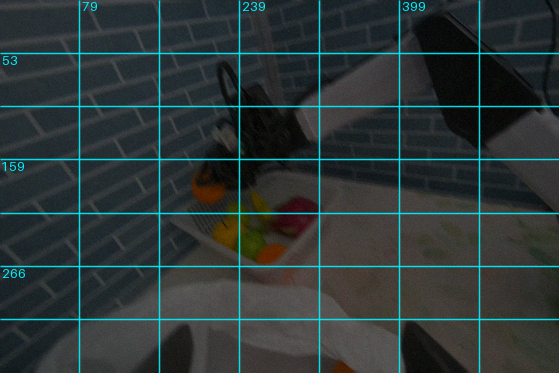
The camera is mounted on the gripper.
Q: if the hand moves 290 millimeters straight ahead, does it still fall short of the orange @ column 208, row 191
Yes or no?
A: yes
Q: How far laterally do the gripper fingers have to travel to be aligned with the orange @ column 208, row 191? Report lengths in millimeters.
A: 172 millimeters left
